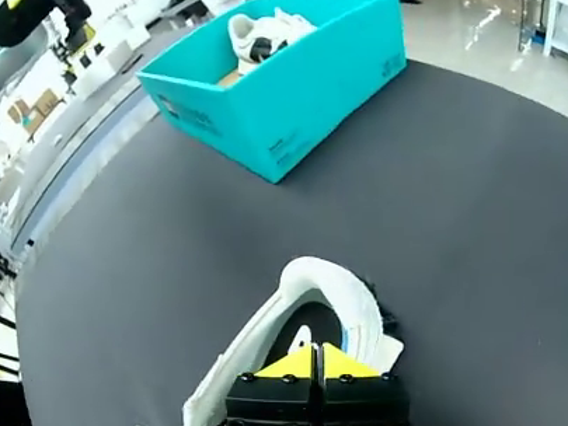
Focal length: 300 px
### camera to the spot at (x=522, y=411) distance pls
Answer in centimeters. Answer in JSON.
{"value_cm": 13.1}

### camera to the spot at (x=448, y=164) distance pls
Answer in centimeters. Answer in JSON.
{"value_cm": 28.3}

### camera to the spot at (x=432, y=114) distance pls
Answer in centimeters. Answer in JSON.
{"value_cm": 33.3}

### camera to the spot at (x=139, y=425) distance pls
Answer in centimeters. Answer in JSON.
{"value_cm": 24.1}

